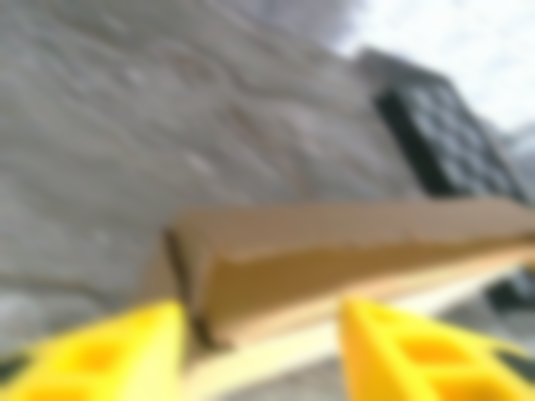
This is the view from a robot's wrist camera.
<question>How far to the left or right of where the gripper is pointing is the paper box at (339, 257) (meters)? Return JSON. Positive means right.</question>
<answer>{"right_m": 0.036}</answer>
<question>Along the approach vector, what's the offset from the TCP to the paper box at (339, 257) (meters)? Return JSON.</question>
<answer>{"value_m": 0.060}</answer>
